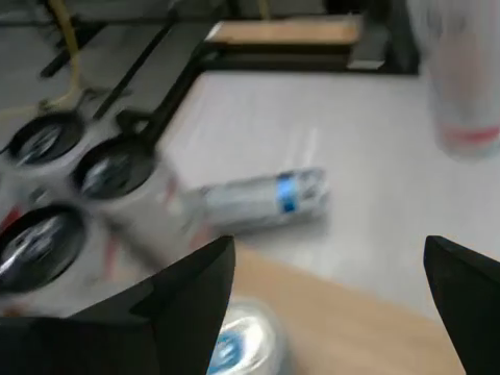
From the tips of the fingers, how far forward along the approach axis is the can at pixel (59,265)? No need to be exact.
5 centimetres
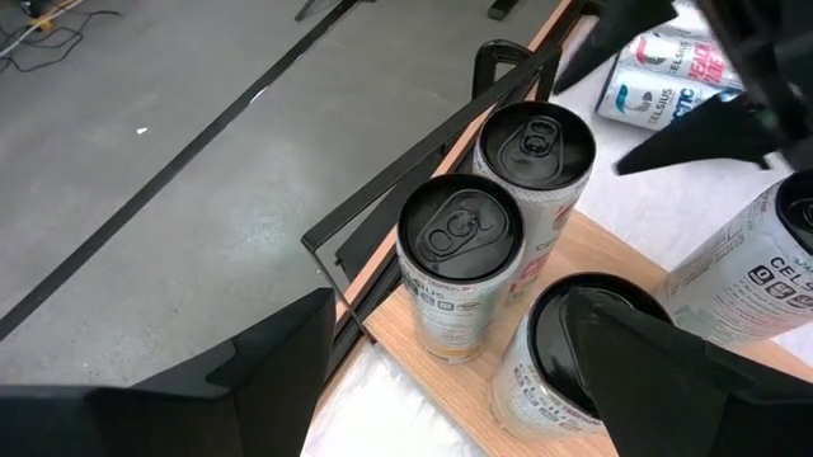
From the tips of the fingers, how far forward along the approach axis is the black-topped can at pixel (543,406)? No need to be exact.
3 centimetres
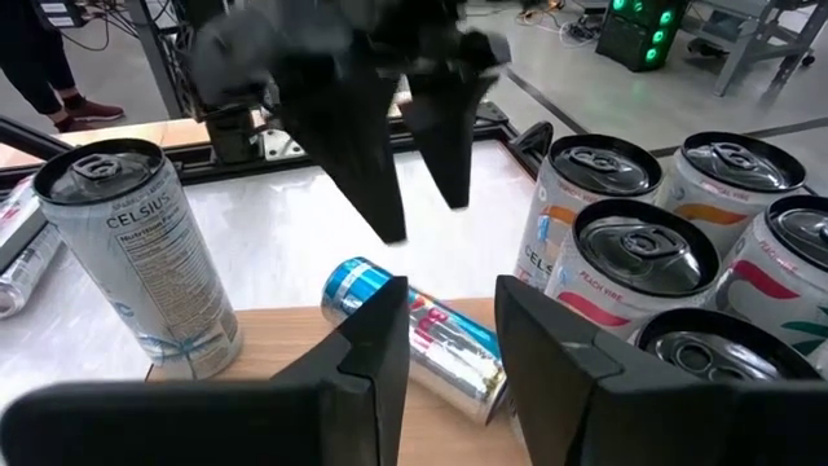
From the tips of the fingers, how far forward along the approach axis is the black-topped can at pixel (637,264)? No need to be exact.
5 centimetres
